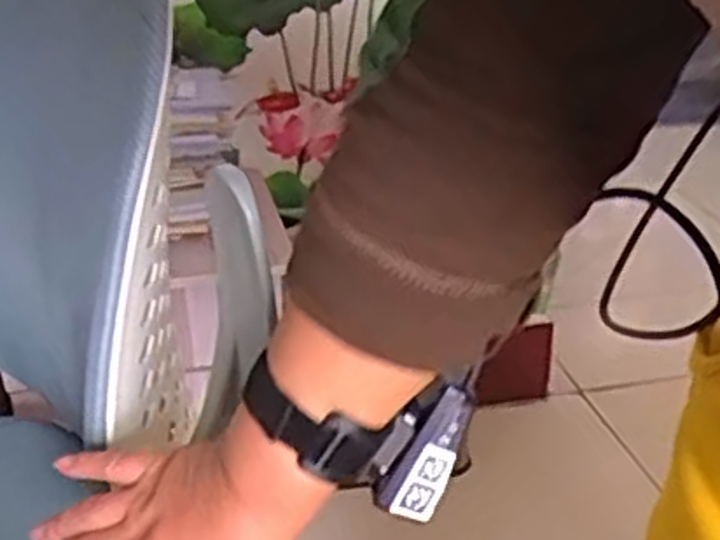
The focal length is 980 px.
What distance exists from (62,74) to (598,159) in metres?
0.429

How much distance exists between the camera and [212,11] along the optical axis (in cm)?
138.2

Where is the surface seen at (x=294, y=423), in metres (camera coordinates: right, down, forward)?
(-0.029, 0.067, 0.424)

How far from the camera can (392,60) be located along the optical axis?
1.180ft

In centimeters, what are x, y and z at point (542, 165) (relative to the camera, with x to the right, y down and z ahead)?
(6.3, -3.6, 36.2)

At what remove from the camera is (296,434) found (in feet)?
1.393

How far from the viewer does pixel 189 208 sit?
4.033 ft

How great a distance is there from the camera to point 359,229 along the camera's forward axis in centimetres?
38.3

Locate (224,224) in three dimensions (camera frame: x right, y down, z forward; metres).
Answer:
(-0.073, -0.024, 0.524)

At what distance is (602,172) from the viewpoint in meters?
0.386

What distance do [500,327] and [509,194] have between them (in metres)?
0.076

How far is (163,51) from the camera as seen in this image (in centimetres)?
54.4

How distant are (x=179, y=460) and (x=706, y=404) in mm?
254

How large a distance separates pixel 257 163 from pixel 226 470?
108.8 centimetres

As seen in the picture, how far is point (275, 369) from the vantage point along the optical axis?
1.411 feet

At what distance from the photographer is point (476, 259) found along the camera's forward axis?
1.254 feet
